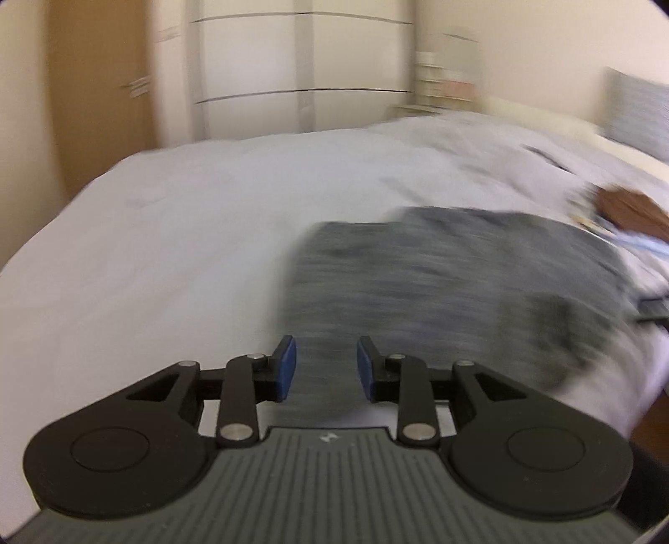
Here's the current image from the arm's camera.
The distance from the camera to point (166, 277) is 35.9 centimeters.
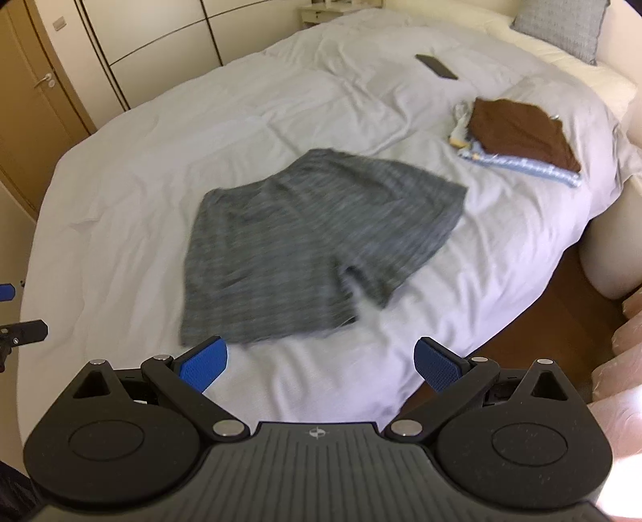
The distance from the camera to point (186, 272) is 48.4 centimeters.
